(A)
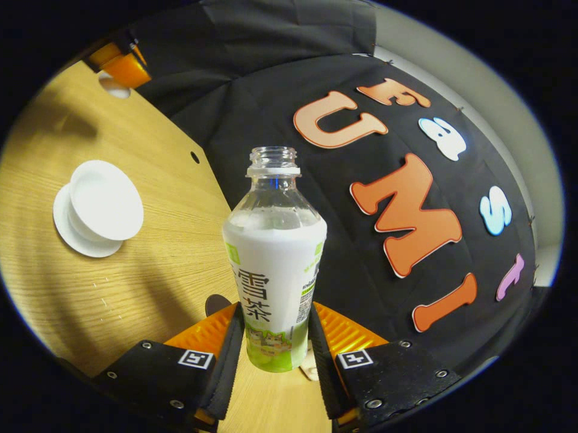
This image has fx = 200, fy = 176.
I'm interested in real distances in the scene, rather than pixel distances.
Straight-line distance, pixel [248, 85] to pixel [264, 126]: 25 cm.
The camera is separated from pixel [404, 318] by 45 cm.
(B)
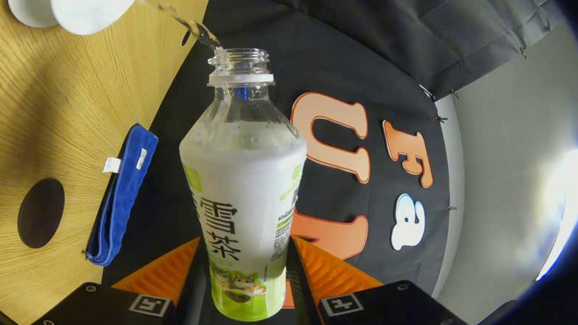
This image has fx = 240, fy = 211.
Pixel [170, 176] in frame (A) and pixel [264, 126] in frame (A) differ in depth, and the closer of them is pixel [170, 176] in frame (A).
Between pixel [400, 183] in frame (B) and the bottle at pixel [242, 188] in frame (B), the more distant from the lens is pixel [400, 183] in frame (B).
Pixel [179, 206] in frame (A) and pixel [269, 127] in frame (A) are 44 cm apart.
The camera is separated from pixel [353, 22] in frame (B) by 71 cm.
